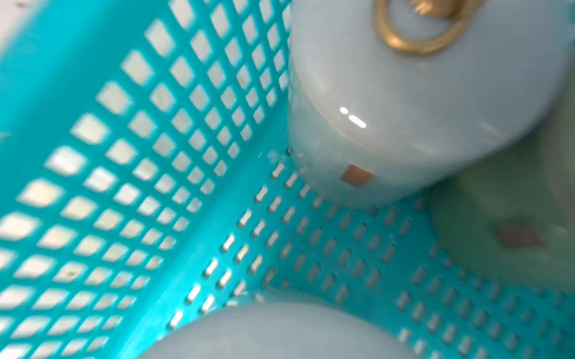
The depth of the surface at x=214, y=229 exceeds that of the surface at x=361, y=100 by 3.0 inches.
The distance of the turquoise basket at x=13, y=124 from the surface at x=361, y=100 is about 3.3 inches.
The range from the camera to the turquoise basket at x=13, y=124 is 2.7 inches.
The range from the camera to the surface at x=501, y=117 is 3.5 inches.
